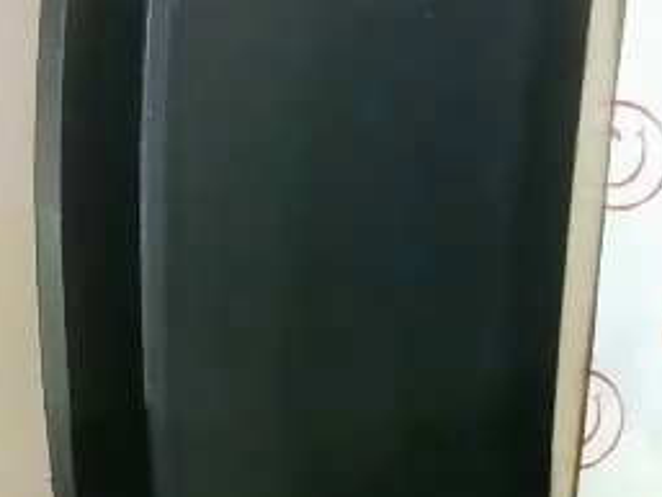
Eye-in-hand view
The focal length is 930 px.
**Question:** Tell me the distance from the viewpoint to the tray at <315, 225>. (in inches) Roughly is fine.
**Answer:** about 6 in

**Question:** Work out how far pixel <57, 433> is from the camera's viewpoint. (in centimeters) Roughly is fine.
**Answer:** about 16 cm

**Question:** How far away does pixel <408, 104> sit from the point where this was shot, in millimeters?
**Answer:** about 158 mm

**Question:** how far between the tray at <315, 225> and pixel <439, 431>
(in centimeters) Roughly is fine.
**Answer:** about 4 cm

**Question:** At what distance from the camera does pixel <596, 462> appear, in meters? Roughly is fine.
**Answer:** about 0.14 m

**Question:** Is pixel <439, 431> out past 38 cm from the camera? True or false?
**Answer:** false

